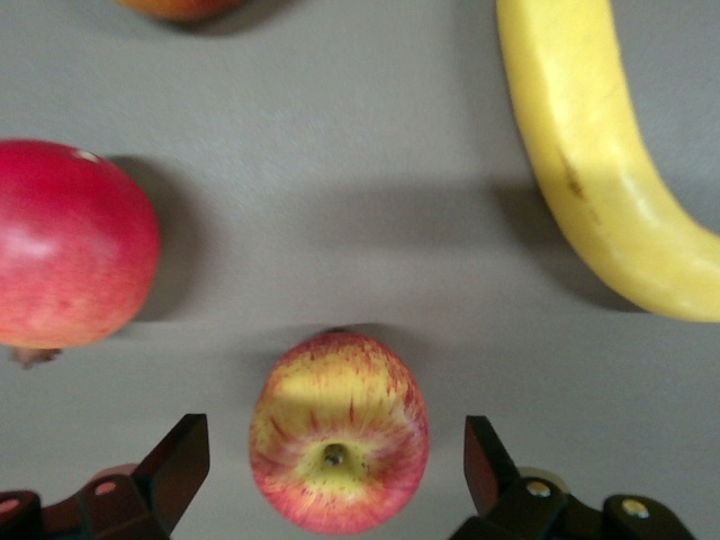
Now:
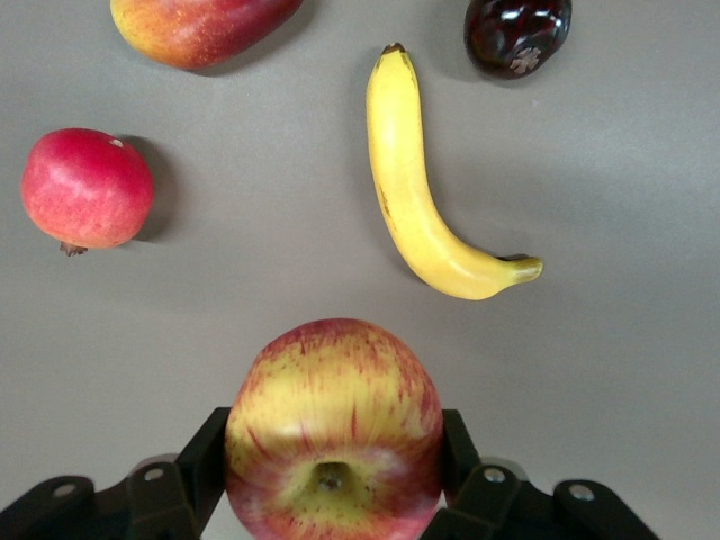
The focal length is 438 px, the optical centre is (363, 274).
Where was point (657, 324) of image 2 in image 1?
out of view
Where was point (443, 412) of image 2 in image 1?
on the gripper
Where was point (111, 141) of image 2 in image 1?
[77, 153]
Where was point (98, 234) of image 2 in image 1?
[67, 321]
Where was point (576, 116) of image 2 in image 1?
out of view
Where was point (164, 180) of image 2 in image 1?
[175, 217]
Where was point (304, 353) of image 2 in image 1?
moved
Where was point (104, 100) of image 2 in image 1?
[64, 107]
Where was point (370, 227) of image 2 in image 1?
[516, 235]
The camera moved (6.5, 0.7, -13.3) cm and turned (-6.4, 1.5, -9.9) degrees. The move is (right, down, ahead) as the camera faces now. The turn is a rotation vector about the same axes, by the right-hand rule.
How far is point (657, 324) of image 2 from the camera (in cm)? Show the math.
In image 1: out of view, so can't triangulate
Estimated depth ~ 34.9 cm
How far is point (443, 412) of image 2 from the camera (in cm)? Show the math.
In image 1: it moves with the camera, so can't triangulate
Estimated depth ~ 14.8 cm
